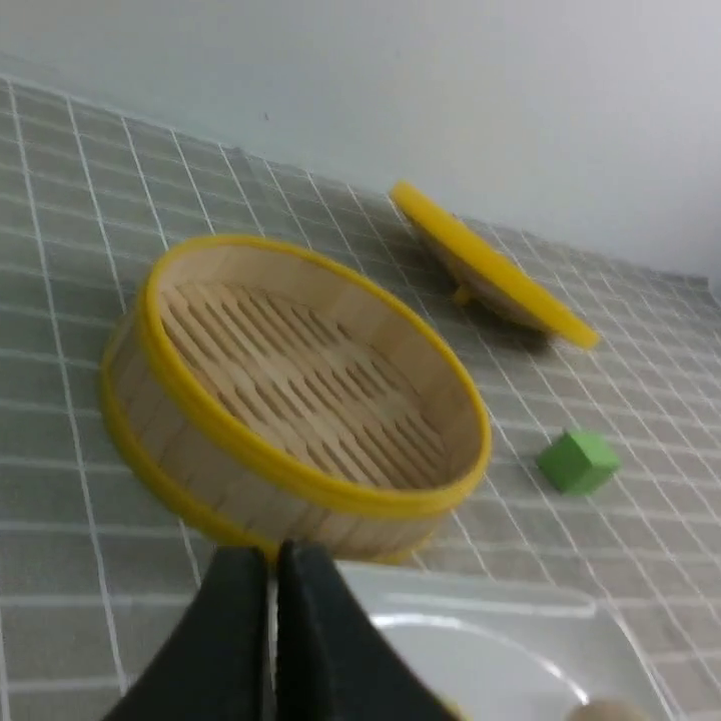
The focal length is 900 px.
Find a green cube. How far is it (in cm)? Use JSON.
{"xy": [578, 462], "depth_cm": 57.6}
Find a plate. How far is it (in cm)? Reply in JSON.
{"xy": [516, 647], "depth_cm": 45.9}
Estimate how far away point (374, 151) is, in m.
0.804
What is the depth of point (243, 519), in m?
0.396
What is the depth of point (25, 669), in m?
0.339
